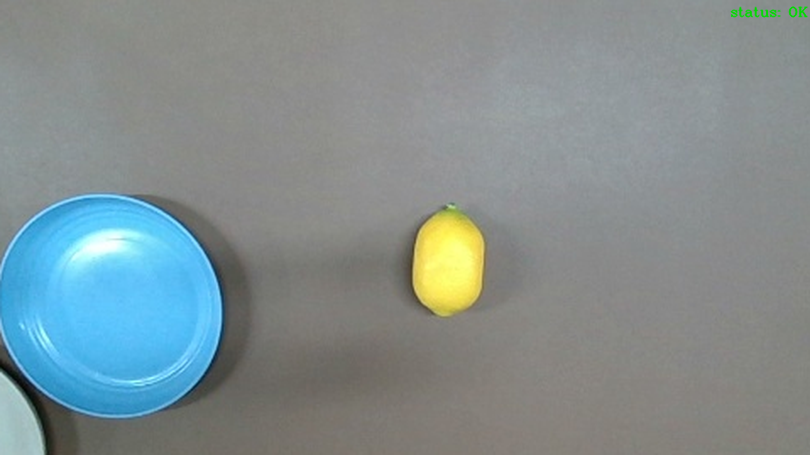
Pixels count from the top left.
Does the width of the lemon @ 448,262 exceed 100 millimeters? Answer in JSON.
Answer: {"answer": false}
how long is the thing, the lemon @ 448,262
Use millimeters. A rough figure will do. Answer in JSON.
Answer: {"answer_mm": 93}
